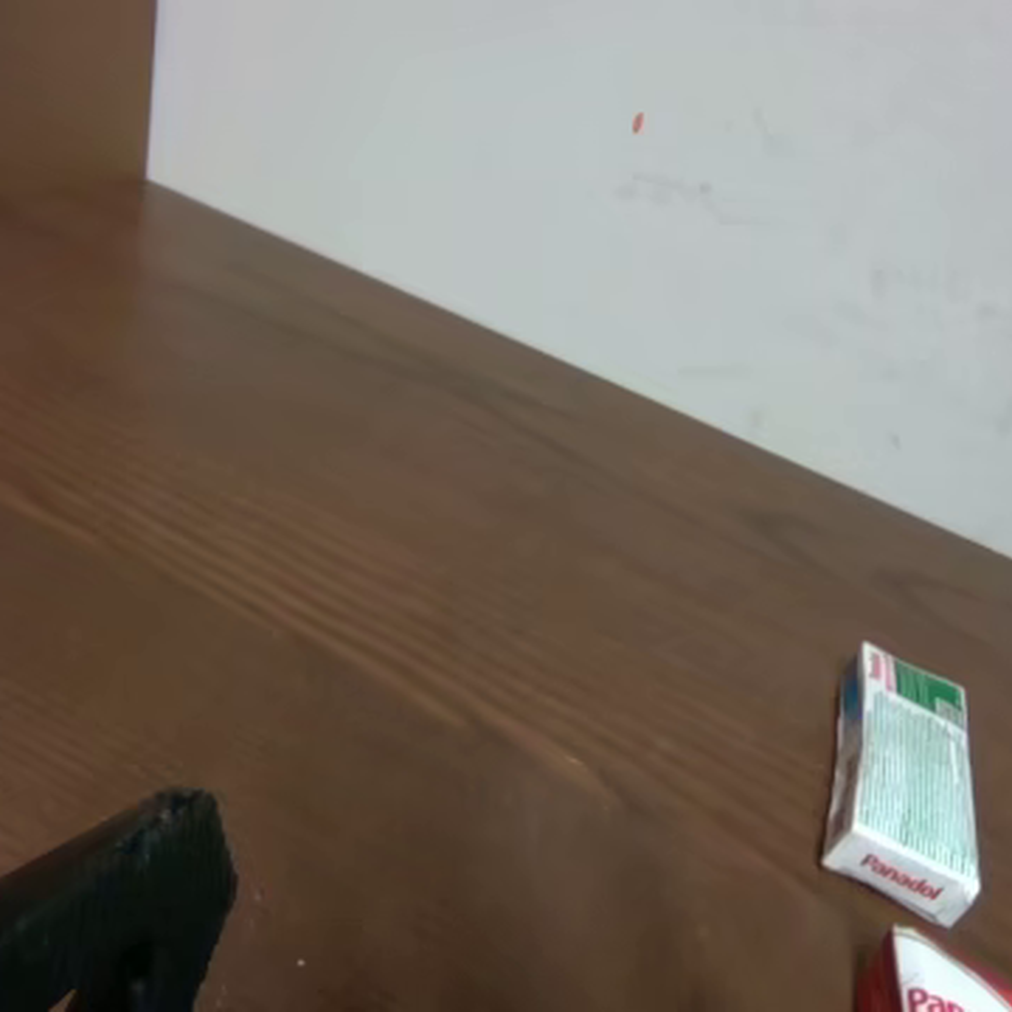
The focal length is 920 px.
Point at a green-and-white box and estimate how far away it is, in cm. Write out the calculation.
Location: (903, 805)
Endpoints: (837, 777), (971, 792)
Span in pixels = √((971 − 837)² + (792 − 777)²) = 135 px
True span ≈ 5.2 cm
Distance = focal length × true span ÷ span in pixels = 920 × 5.2 ÷ 135 = 35.4 cm
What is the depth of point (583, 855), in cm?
30.2
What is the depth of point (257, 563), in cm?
37.3
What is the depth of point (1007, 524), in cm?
60.5
